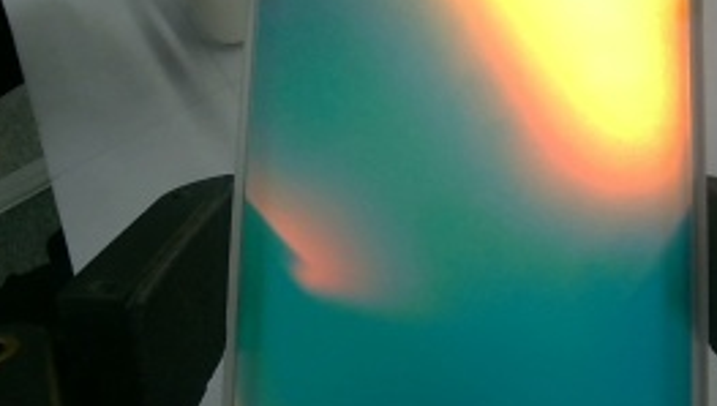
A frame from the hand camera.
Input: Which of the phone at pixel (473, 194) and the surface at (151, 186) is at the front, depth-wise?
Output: The phone at pixel (473, 194)
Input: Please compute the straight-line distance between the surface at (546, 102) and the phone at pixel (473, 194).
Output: 1.7 cm
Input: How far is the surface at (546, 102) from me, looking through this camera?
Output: 8.0 cm
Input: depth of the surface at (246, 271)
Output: 8.2 cm
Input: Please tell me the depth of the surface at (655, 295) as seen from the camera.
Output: 7.7 cm
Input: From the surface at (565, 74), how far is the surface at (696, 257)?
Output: 3.1 cm
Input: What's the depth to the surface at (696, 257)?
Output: 7.8 cm
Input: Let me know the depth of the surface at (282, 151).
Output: 8.2 cm
